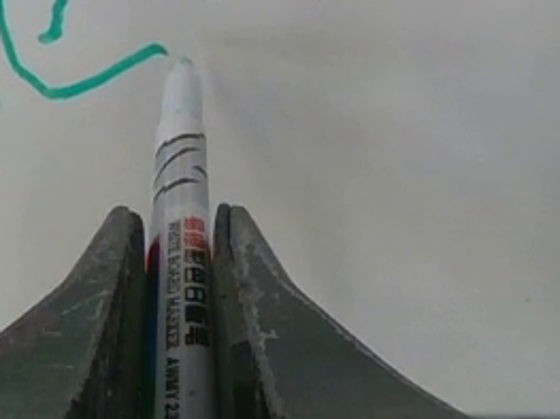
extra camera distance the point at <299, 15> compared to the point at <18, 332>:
11.4 cm
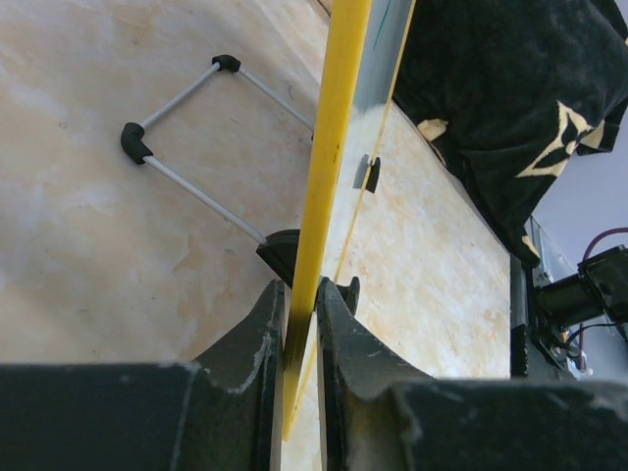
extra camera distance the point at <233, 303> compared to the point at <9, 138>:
4.5 cm
